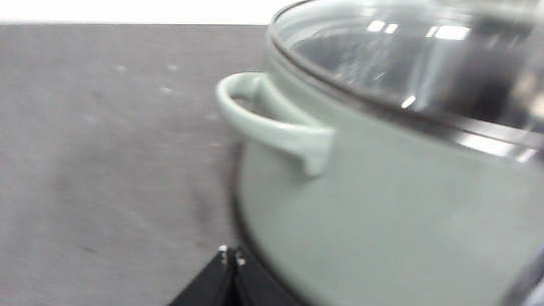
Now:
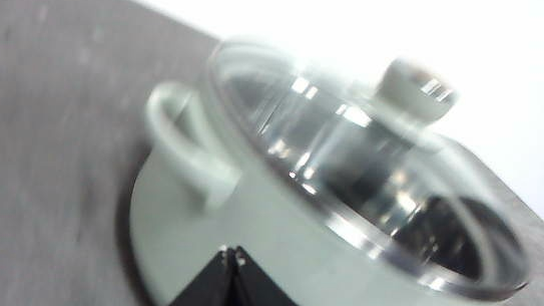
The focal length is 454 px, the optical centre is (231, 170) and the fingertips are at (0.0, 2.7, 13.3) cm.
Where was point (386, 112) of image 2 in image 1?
[483, 5]
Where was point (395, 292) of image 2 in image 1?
out of view
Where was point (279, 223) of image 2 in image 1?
[398, 160]
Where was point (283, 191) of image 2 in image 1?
[393, 125]
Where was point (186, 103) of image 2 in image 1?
[259, 82]
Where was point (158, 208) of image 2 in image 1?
[265, 190]
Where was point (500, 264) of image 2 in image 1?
out of view
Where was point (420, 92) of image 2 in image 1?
out of view
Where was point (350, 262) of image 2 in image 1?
[498, 176]
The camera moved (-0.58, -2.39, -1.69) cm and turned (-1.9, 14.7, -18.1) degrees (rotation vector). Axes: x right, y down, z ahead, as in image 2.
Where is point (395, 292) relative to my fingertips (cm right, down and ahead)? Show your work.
Match in image 1: out of view, so can't triangulate
Depth ≈ 20.9 cm
Right of the camera = (x - centre x) · depth / focal length = (395 - 231) · 20.9 / 454 = 7.5 cm
Down from the camera = (y - centre y) · depth / focal length = (292 - 170) · 20.9 / 454 = 5.6 cm
Offset = (right, down, depth) - fingertips = (7.5, 5.6, 20.9) - (0.0, 2.7, 13.3) = (7.5, 2.9, 7.6) cm
Would the fingertips close on that exact spot? no
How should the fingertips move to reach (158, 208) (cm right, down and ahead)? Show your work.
Match in image 1: (265, 190)
Lens distortion: small
With the camera's turn undone = (265, 190) rotated by (1.9, -14.7, 18.1) degrees = (144, 166)
Parallax in y = 166 - 208 = -42 px
Pixels from centre = 166 - 170 = -4 px
Depth = (focal length · move down - pixels from centre · move ahead) / parallax = (454 · (-2.39) - (-4) · (-1.69)) / (-42) = (-1085.06 - 6.76) / (-42) = -1091.82 / (-42) = 26.0 cm
Right of the camera = (x - centre x) · depth / focal length = (158 - 231) · 26.0 / 454 = -4.2 cm
Down from the camera = (y - centre y) · depth / focal length = (208 - 170) · 26.0 / 454 = 2.2 cm
Offset = (right, down, depth) - fingertips = (-4.2, 2.2, 26.0) - (0.0, 2.7, 13.3) = (-4.2, -0.5, 12.7) cm
Would the fingertips close on that exact spot? no
